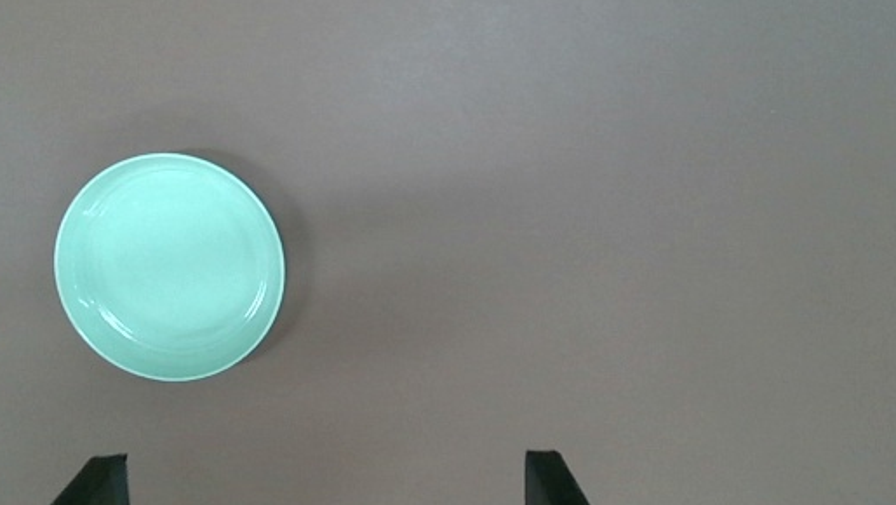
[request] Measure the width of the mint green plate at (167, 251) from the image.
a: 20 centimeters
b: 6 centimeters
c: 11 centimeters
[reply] a
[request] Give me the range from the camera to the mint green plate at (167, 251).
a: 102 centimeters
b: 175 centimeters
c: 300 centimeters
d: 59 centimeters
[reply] d
